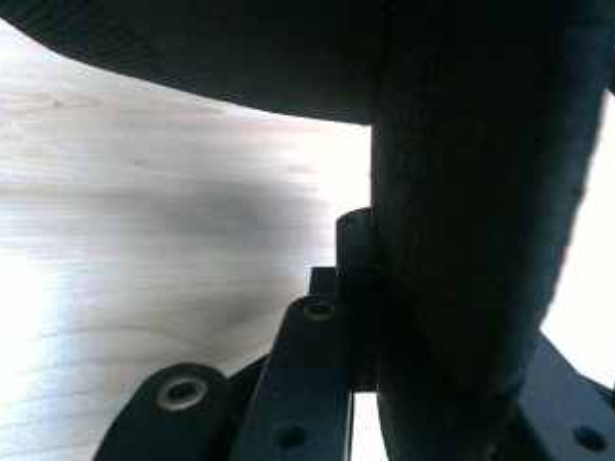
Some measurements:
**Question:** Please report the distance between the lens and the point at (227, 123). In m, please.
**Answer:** The distance from the camera to the point at (227, 123) is 0.276 m.

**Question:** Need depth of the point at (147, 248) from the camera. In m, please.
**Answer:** Along the camera's viewing axis, the point at (147, 248) is 0.203 m out.

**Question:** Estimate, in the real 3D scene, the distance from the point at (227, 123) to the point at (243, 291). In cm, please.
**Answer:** Straight-line distance, the point at (227, 123) to the point at (243, 291): 12.4 cm.

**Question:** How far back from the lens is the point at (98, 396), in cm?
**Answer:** Seen from the camera, the point at (98, 396) lies at a depth of 16.0 cm.

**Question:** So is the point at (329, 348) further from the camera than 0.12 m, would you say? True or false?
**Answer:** false

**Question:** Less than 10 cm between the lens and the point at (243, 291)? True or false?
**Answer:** false

